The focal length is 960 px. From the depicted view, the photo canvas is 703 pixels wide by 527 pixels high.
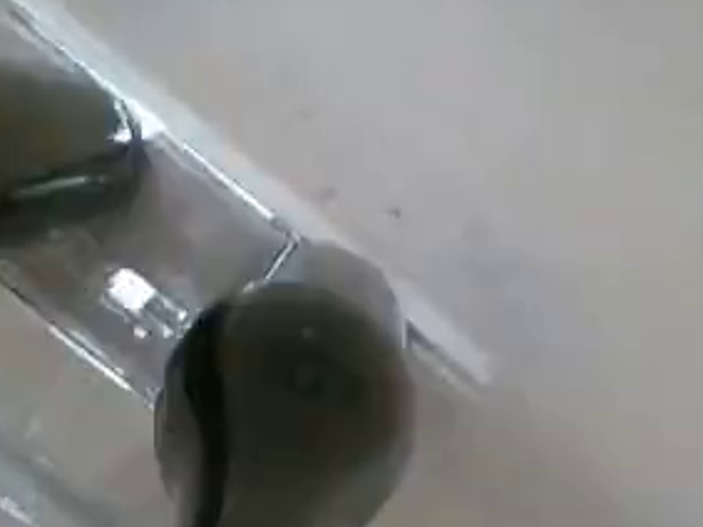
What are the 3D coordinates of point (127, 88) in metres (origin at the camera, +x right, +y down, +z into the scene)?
(-0.104, -0.080, 0.447)

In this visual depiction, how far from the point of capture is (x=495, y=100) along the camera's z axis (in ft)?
1.472

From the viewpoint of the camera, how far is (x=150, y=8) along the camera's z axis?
17.47 inches

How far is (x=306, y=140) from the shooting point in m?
0.450

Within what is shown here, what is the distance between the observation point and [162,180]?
0.452 metres

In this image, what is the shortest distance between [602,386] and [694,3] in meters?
0.179

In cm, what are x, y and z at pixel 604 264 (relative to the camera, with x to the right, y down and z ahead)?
(11.8, 0.1, 45.7)

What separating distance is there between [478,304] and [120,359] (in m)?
0.174

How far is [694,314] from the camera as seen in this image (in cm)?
45.9

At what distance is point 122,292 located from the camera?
457mm

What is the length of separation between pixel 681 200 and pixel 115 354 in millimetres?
277

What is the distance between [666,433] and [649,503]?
3.6cm

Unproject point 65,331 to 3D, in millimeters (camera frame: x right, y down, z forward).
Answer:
(-139, 33, 459)

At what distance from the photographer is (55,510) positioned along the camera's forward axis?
1.540ft

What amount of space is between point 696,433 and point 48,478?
31.9cm

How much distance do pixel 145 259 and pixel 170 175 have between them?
42 millimetres

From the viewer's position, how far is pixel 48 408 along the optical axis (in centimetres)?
46.4

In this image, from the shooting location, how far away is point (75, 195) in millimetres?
352
